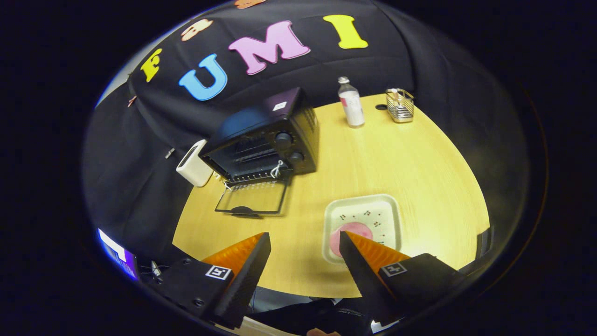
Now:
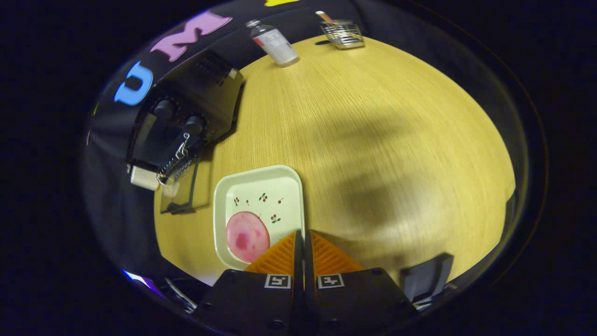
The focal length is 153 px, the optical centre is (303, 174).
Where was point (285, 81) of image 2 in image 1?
[355, 143]
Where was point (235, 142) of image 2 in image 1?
[316, 179]
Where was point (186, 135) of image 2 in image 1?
[280, 162]
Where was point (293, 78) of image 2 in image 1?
[361, 142]
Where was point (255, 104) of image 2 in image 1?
[332, 154]
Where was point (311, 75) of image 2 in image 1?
[374, 144]
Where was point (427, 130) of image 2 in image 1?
[432, 192]
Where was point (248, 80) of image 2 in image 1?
[321, 128]
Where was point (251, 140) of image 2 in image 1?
[331, 181]
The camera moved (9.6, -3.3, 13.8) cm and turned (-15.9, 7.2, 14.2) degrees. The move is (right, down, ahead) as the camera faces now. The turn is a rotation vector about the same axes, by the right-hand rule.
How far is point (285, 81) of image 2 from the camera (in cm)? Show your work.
Same point in image 1: (355, 143)
Lens distortion: too large to triangulate
Depth: about 25.4 cm
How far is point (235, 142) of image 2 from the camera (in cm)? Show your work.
Same point in image 1: (316, 179)
Lens distortion: too large to triangulate
Depth: about 25.0 cm
